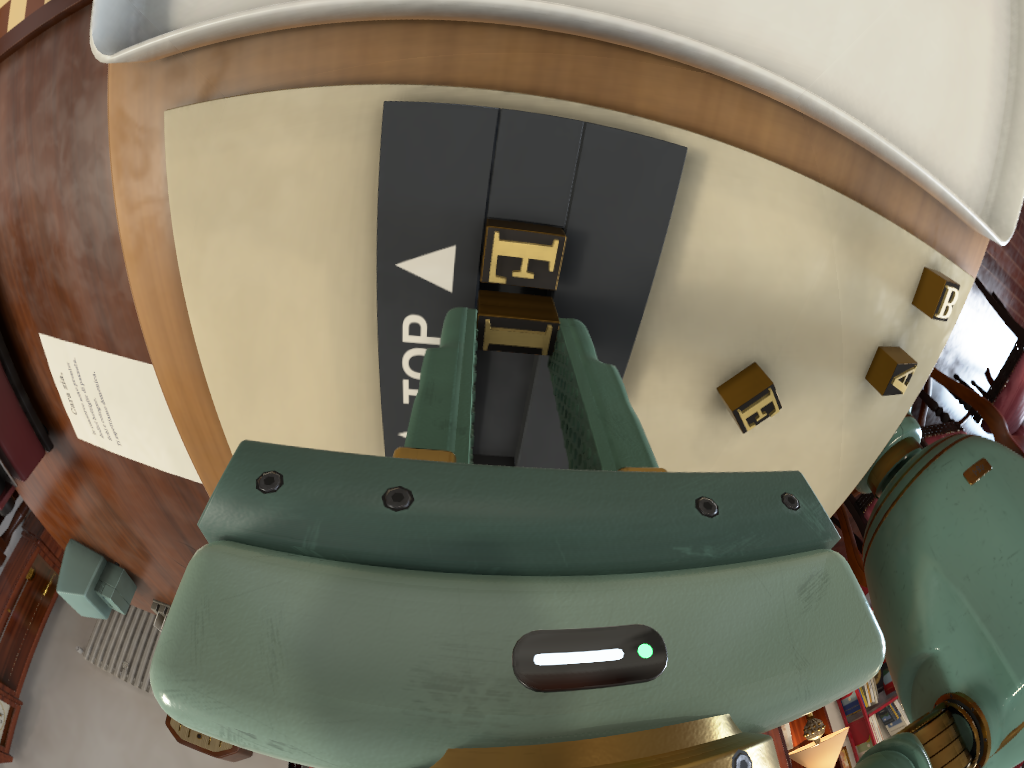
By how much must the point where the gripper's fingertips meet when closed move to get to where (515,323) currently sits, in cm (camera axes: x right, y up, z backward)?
(0.1, 0.3, 1.2)

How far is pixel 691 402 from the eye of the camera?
225 millimetres

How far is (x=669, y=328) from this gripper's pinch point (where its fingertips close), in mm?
89

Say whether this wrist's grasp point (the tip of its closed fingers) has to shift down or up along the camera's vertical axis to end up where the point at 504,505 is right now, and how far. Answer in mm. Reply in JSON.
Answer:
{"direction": "down", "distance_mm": 35}

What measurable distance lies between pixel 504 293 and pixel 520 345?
0.079ft

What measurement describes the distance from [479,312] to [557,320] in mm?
26

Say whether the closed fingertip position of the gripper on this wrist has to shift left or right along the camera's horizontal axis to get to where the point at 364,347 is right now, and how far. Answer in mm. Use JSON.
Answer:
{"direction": "left", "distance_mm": 72}

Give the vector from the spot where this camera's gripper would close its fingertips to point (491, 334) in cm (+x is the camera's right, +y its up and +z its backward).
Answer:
(-0.7, 0.0, 1.2)

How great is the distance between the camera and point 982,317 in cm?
113.4

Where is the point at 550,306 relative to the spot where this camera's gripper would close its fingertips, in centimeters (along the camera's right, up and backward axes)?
(1.3, 1.1, 0.2)

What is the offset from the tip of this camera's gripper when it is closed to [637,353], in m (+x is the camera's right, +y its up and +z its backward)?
(0.062, -0.002, -0.052)

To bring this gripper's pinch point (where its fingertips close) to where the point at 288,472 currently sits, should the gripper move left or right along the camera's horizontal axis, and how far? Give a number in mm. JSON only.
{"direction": "left", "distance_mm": 36}

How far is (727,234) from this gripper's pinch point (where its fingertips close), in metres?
0.11

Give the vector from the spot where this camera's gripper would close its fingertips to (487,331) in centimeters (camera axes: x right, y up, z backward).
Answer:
(-0.9, 0.0, 1.3)

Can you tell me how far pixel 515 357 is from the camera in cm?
19.3

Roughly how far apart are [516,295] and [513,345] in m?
0.02

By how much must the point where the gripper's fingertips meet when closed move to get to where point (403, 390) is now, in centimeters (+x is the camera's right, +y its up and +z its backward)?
(-5.0, -2.0, -3.5)

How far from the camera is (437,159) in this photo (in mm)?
131

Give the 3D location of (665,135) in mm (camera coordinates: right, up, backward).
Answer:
(62, 101, -143)

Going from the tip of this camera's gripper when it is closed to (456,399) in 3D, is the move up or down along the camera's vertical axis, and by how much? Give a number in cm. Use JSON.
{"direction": "down", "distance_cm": 2.1}
